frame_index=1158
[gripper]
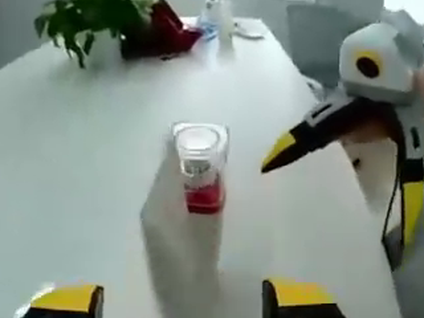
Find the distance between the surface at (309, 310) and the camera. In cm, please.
Seen from the camera, the surface at (309, 310) lies at a depth of 8.5cm.
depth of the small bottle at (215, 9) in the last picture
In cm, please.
The small bottle at (215, 9) in the last picture is at a depth of 128.7cm.
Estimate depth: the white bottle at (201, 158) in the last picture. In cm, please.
The white bottle at (201, 158) in the last picture sits 16.6cm from the camera.
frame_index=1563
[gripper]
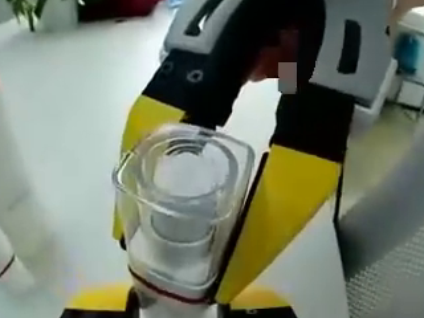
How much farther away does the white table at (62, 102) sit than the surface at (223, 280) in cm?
The difference in camera distance, the white table at (62, 102) minus the surface at (223, 280), is 25.4cm.
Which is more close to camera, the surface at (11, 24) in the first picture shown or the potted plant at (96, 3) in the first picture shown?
Of the surface at (11, 24) in the first picture shown and the potted plant at (96, 3) in the first picture shown, the shallower in depth is the potted plant at (96, 3) in the first picture shown.
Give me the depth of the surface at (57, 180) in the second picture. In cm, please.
The estimated depth of the surface at (57, 180) in the second picture from the camera is 21.9cm.
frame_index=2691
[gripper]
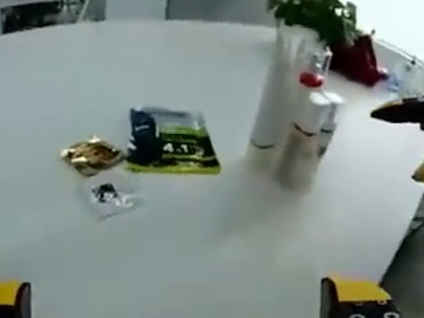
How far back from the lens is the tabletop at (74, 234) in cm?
From the viewpoint of this photo, the tabletop at (74, 234) is 23.8cm away.
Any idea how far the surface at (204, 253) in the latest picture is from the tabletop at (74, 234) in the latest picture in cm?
Taking depth into account, the surface at (204, 253) in the latest picture and the tabletop at (74, 234) in the latest picture are 12.6cm apart.
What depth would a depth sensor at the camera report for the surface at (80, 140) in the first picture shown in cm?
As far as I can tell, the surface at (80, 140) in the first picture shown is 46.7cm from the camera.
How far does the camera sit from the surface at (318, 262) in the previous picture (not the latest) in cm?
Seen from the camera, the surface at (318, 262) in the previous picture (not the latest) lies at a depth of 18.0cm.
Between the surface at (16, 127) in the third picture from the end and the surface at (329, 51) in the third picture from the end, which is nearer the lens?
In the comparison between the surface at (329, 51) in the third picture from the end and the surface at (16, 127) in the third picture from the end, the closer to the camera is the surface at (16, 127) in the third picture from the end.
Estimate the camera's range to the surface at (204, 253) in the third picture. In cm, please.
Looking through the camera, the surface at (204, 253) in the third picture is about 25.6cm away.
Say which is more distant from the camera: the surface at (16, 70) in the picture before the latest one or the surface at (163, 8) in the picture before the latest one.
Between the surface at (16, 70) in the picture before the latest one and the surface at (163, 8) in the picture before the latest one, the more distant from the lens is the surface at (163, 8) in the picture before the latest one.
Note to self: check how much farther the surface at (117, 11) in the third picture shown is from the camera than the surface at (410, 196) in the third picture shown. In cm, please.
The distance from the camera to the surface at (117, 11) in the third picture shown exceeds that to the surface at (410, 196) in the third picture shown by 208.7cm.
